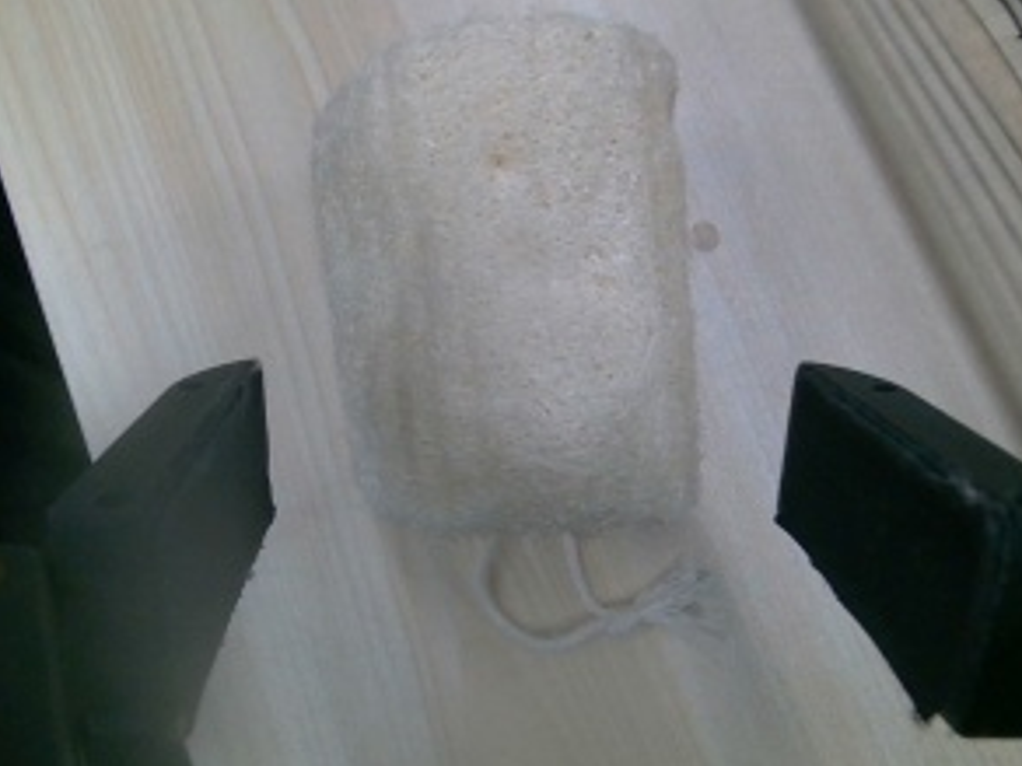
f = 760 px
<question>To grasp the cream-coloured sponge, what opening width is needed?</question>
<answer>Around 57 mm</answer>
